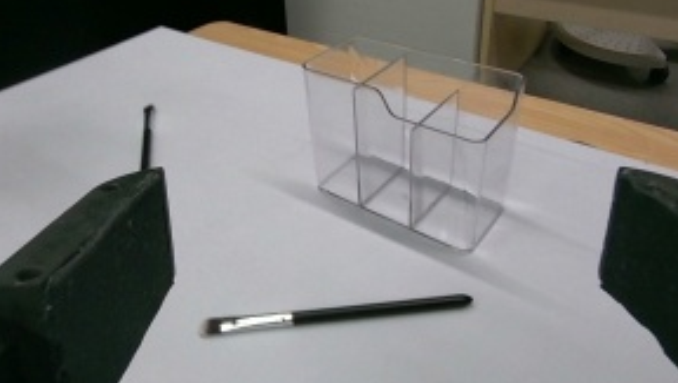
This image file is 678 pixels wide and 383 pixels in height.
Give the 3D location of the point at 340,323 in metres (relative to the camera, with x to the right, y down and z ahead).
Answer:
(0.001, 0.073, 0.292)

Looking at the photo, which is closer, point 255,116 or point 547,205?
point 547,205

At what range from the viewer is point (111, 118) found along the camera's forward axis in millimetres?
495

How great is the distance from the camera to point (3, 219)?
38.2 centimetres

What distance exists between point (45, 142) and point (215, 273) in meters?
0.258

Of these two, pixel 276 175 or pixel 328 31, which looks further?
pixel 328 31

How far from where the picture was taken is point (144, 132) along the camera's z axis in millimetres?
460

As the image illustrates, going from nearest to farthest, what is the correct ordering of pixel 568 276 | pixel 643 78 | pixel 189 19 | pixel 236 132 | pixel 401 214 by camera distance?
pixel 568 276
pixel 401 214
pixel 236 132
pixel 189 19
pixel 643 78

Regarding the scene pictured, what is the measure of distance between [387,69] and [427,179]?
0.275 ft

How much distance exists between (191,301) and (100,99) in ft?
1.042

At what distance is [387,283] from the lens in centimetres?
31.2

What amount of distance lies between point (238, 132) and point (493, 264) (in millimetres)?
253

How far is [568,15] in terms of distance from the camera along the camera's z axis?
4.473ft

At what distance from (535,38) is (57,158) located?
6.166 ft

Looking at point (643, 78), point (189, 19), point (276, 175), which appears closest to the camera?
point (276, 175)

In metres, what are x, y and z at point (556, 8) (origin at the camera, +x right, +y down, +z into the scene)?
(0.599, -0.504, 1.369)

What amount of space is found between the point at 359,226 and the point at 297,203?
0.052 m

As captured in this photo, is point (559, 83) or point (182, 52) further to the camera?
point (559, 83)

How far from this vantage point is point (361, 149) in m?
0.334

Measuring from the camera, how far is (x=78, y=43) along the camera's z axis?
51.85 inches

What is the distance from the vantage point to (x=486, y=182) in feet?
0.973

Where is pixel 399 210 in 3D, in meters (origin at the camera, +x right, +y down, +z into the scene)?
(0.040, 0.012, 0.344)

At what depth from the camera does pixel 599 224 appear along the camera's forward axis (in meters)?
0.339
